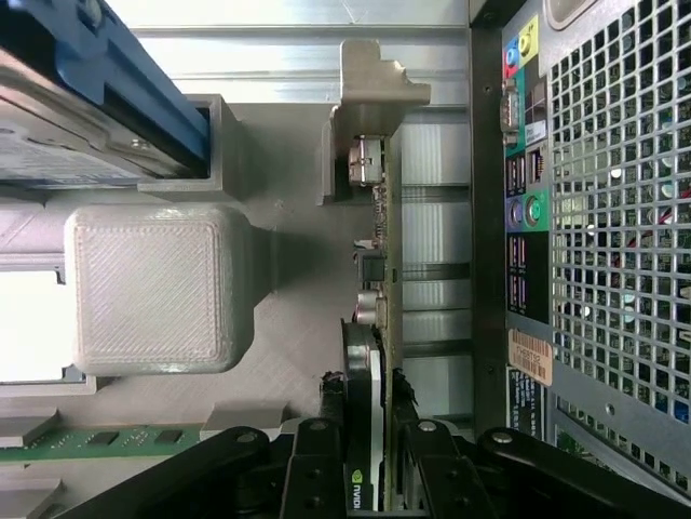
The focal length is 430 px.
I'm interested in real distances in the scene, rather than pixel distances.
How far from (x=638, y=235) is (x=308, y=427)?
0.347 ft

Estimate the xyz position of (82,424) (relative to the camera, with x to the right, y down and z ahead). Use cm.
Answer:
(-12.9, 7.9, 20.7)

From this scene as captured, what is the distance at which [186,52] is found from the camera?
0.684 ft

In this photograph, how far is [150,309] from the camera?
0.07 m

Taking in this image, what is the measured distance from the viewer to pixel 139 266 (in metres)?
0.07

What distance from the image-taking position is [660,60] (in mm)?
110

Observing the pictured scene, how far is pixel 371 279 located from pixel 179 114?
0.09 metres

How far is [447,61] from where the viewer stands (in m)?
0.21

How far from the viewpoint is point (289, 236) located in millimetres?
209

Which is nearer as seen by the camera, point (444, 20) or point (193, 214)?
point (193, 214)

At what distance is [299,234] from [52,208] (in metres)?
0.12

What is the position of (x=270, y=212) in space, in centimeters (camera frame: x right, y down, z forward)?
(-3.6, -2.5, 20.8)

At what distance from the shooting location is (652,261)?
0.376ft

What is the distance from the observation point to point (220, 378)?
0.21m

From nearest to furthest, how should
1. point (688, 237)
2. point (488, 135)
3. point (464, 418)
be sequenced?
point (688, 237) → point (488, 135) → point (464, 418)

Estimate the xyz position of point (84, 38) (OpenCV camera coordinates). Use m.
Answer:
(-0.052, -0.045, 0.084)

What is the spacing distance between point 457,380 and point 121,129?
18.9cm

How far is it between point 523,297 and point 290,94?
0.484 feet

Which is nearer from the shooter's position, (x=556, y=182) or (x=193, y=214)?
(x=193, y=214)

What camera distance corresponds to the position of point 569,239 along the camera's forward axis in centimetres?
15.4

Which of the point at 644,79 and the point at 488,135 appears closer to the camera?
the point at 644,79

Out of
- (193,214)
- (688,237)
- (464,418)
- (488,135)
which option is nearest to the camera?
(193,214)

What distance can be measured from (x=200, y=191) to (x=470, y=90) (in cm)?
13.3
